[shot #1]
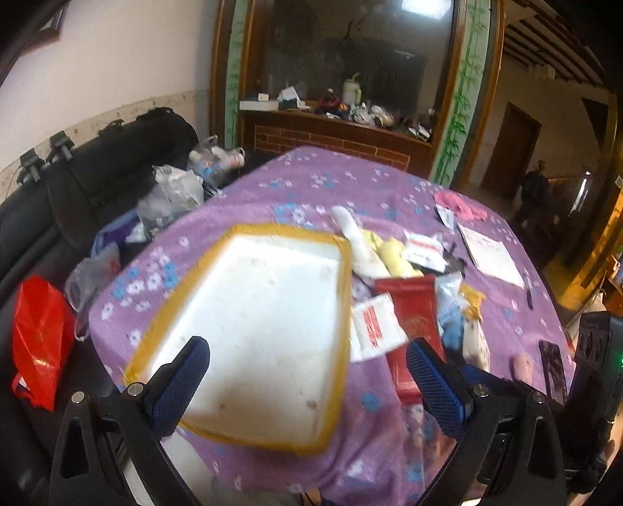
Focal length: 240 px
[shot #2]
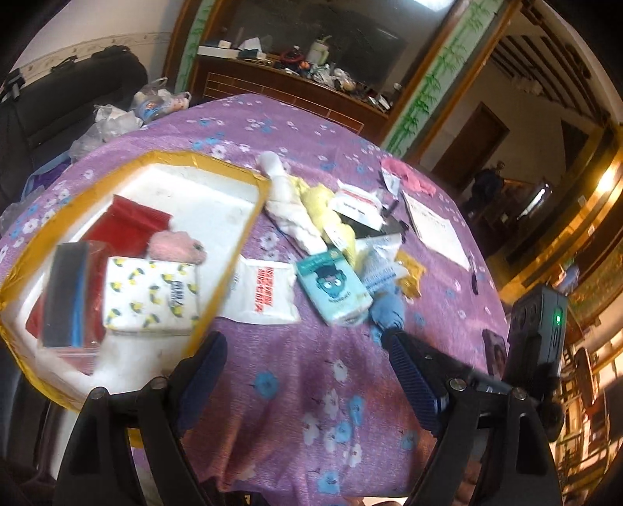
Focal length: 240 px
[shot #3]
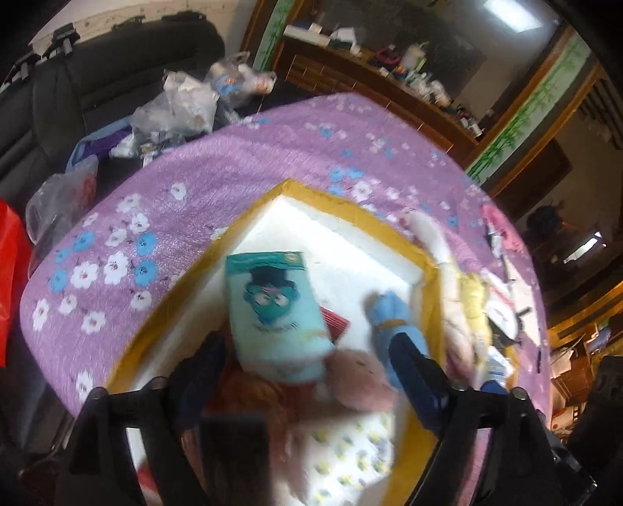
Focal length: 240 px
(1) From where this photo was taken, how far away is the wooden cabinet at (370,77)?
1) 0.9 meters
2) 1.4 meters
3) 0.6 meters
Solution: 1
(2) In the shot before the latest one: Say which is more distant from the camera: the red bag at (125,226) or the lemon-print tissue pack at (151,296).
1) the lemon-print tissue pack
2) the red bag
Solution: 2
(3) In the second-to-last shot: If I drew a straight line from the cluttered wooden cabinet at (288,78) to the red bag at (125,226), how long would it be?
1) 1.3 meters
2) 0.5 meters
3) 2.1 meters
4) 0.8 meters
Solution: 1
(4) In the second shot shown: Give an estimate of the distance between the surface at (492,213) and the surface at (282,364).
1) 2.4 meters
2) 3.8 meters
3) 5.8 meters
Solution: 2
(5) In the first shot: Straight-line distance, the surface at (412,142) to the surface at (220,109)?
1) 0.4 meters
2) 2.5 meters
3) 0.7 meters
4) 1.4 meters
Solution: 4
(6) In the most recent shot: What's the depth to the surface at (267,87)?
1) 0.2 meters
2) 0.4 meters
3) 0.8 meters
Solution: 3
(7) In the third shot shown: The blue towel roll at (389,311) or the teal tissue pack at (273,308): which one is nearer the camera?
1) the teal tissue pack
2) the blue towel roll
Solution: 1
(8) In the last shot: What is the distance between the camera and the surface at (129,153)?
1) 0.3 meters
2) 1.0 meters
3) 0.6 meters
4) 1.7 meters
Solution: 3
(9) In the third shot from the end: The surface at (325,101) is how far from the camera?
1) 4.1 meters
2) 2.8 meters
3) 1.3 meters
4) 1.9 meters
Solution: 3
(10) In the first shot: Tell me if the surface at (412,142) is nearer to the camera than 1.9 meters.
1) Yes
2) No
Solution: 1
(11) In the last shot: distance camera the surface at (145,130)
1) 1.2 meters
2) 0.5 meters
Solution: 2
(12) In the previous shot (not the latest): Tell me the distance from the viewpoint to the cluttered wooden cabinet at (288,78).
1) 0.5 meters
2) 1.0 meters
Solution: 2
